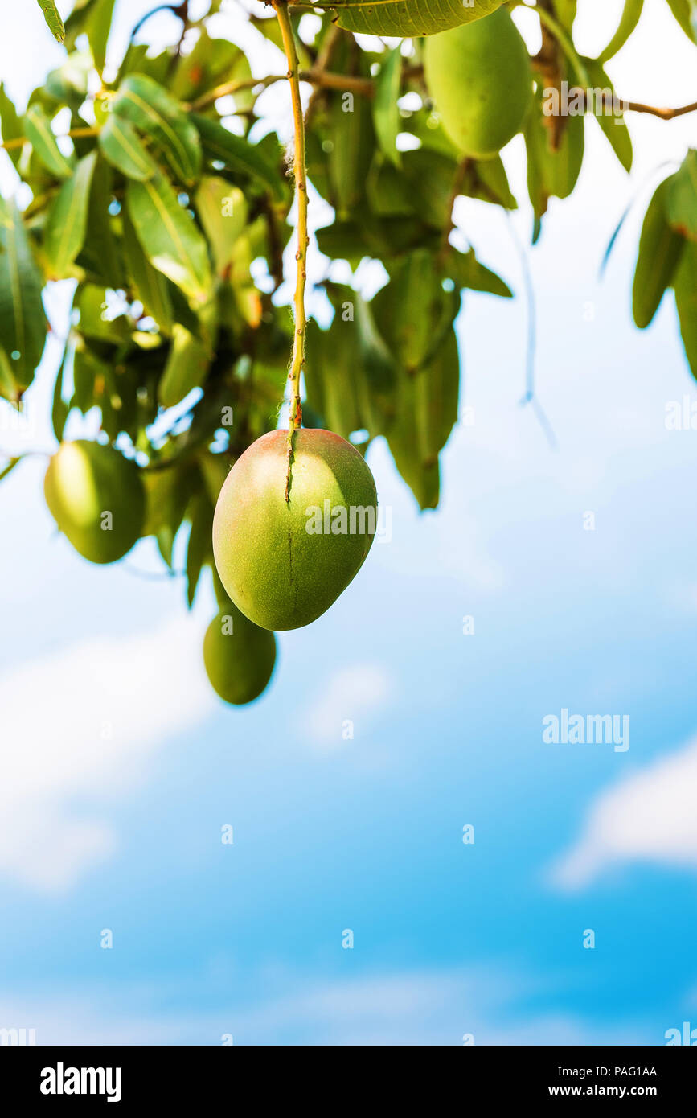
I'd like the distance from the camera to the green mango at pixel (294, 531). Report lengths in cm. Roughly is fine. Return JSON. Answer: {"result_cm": 77}
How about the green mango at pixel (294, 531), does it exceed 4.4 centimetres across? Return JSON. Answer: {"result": true}
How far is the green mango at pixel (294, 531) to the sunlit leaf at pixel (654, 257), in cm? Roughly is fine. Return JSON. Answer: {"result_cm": 66}
